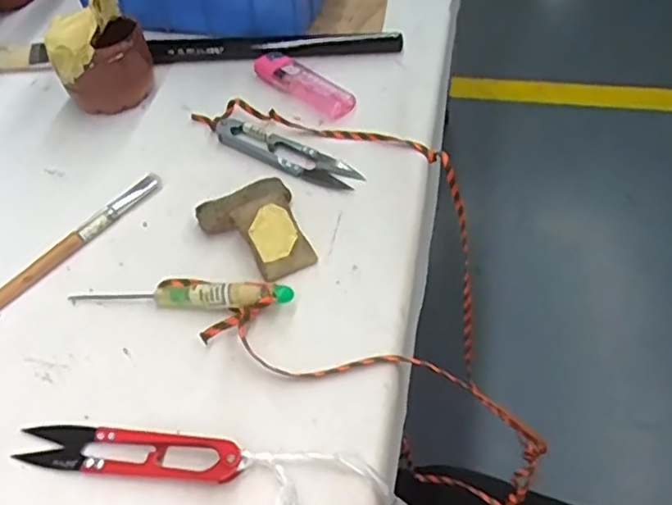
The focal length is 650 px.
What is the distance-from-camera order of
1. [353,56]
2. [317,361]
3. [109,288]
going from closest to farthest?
[317,361]
[109,288]
[353,56]

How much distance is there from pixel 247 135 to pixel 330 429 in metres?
0.205

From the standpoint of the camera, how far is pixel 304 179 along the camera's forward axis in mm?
387

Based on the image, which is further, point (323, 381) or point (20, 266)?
point (20, 266)

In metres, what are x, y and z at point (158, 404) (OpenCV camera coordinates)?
(-0.082, 0.070, 0.301)

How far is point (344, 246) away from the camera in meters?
0.350

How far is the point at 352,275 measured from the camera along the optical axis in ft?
1.114

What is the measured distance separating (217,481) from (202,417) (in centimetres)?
3.6

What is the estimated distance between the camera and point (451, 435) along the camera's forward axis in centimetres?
113.6

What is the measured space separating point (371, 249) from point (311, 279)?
0.119 feet

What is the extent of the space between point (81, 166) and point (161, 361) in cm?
16.5

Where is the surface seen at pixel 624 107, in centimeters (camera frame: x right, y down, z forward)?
(60.2, -30.1, 135.2)

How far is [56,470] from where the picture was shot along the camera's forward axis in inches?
10.96

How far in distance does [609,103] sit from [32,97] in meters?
1.210

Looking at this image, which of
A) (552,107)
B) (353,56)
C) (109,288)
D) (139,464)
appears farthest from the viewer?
(552,107)

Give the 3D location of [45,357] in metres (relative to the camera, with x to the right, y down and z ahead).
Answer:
(-0.142, 0.052, 0.318)

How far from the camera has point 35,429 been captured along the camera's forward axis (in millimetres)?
293

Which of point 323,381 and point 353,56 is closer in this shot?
point 323,381

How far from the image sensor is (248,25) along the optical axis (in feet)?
1.586

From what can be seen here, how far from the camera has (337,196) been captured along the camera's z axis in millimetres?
377

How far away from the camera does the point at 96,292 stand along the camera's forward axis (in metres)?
0.343

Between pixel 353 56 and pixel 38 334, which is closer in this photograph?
pixel 38 334

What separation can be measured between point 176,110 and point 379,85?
0.457 feet
